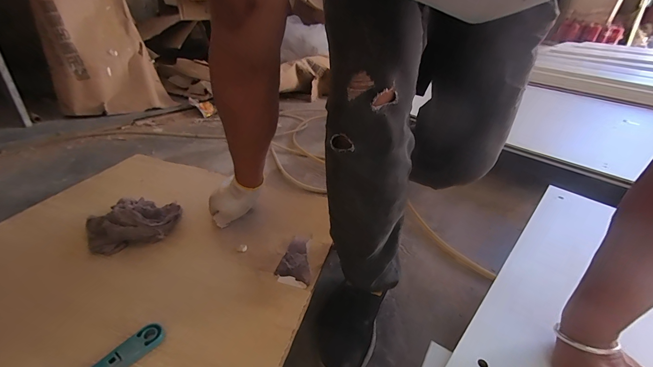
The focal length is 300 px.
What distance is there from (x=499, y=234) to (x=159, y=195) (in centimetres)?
88.6

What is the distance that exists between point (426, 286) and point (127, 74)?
1332 mm

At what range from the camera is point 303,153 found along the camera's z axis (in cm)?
114.1

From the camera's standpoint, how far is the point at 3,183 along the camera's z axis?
2.752ft

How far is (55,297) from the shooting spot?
0.453 m

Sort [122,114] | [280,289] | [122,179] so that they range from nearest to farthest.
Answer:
1. [280,289]
2. [122,179]
3. [122,114]

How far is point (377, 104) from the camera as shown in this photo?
0.333 metres

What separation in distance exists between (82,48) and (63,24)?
0.278 ft

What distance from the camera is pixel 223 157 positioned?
1.067 meters

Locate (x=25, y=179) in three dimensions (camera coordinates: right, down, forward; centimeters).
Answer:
(-84.5, -1.0, 85.1)

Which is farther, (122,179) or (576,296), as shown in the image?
(122,179)

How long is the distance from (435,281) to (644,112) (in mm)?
1288

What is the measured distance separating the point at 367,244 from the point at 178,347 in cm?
29.9

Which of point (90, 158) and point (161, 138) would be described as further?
point (161, 138)

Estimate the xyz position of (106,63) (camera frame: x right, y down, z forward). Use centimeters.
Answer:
(-84.2, -45.9, 116.0)

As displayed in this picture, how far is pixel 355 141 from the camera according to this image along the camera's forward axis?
0.356 meters

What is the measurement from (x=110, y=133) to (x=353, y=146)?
1.141m

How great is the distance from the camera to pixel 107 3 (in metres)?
1.247

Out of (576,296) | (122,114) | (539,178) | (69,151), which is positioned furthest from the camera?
(122,114)

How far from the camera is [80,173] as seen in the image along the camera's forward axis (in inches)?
35.63

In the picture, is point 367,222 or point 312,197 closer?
point 367,222

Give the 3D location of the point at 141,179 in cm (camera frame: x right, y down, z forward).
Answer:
(-43.9, -0.9, 71.9)

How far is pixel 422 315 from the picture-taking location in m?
0.615
